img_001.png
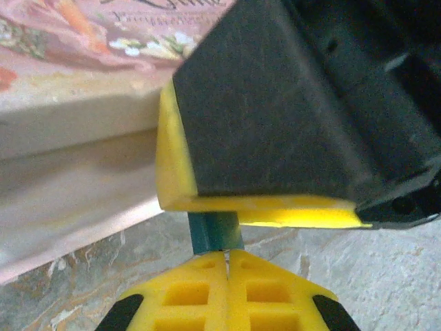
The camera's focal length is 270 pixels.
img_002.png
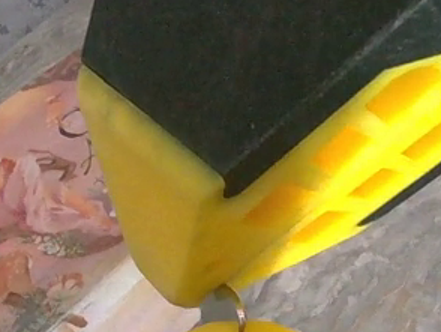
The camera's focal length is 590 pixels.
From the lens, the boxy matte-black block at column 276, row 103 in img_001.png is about 2 in away.
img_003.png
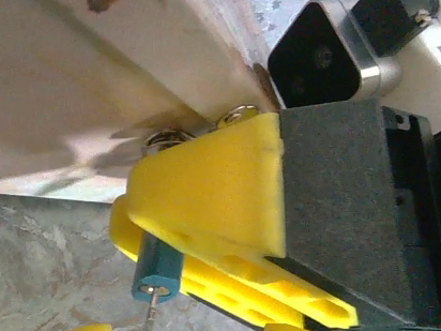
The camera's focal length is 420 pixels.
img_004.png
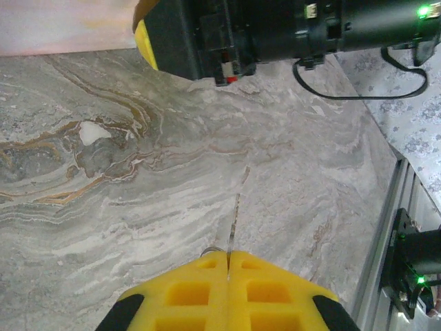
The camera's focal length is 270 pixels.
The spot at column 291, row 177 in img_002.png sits 3 in from the camera.
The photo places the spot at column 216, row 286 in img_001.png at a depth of 3 in.
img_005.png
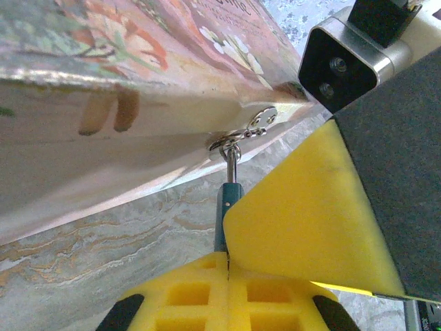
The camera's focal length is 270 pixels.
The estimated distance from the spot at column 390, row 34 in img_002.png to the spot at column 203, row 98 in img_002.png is 1 in.
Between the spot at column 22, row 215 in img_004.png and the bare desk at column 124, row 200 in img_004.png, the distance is 2 in.
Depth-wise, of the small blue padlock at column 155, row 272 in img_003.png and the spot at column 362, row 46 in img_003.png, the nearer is the small blue padlock at column 155, row 272 in img_003.png.
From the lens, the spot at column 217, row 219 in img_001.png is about 4 in away.
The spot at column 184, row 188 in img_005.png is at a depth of 7 in.
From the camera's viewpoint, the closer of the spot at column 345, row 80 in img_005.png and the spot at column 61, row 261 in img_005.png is the spot at column 61, row 261 in img_005.png.
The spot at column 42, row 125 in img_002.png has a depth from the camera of 14 in.
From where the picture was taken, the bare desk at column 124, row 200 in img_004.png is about 8 in away.
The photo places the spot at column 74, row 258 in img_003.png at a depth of 6 in.
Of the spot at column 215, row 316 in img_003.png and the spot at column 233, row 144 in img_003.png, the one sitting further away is the spot at column 215, row 316 in img_003.png.
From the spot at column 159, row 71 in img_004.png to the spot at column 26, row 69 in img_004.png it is 4 in.
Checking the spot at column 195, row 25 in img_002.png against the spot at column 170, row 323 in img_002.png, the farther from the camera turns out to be the spot at column 170, row 323 in img_002.png.
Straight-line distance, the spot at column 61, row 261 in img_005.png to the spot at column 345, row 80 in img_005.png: 6 in.
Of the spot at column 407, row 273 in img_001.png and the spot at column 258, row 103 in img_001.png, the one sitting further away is the spot at column 407, row 273 in img_001.png.
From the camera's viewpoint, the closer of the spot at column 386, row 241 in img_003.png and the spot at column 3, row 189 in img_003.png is the spot at column 386, row 241 in img_003.png.
